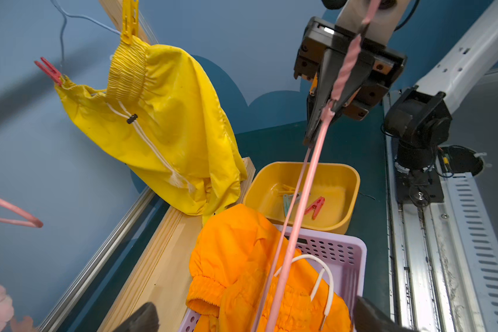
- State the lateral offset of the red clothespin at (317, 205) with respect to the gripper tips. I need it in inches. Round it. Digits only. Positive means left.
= -6
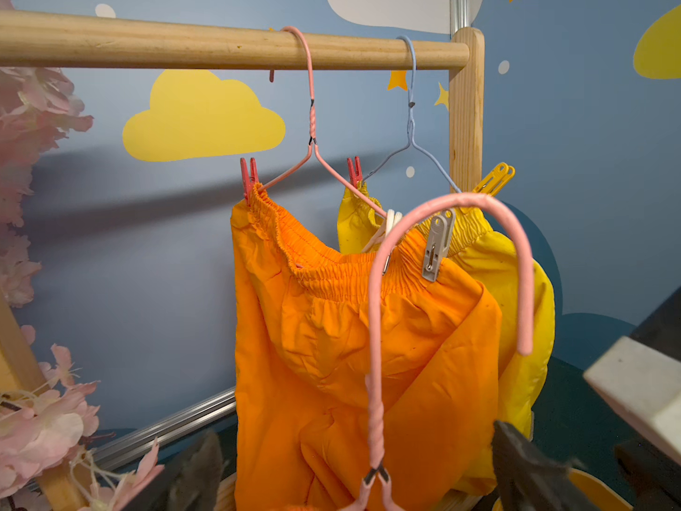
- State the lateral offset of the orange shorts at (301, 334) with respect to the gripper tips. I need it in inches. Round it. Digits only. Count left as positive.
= 2
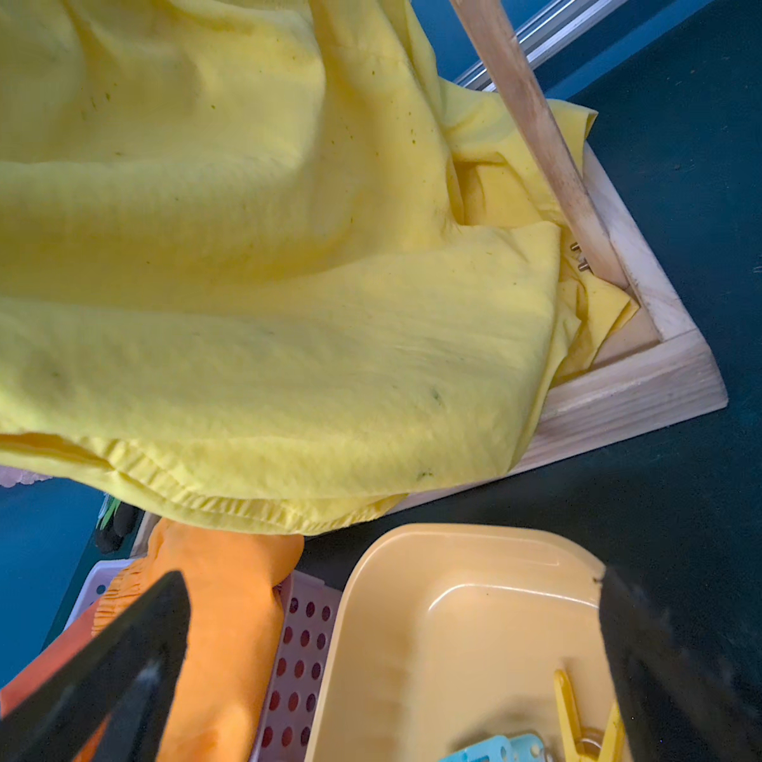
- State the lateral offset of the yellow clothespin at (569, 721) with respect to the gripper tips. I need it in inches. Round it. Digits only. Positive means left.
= -3
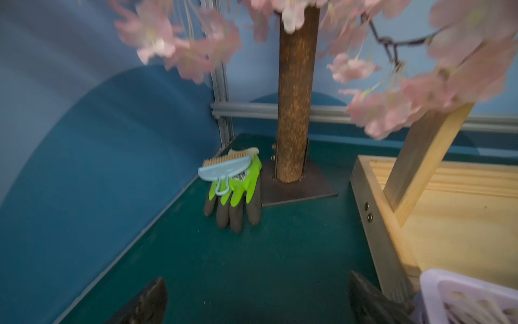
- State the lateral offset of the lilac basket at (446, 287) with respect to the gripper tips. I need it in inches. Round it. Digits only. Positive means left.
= -5
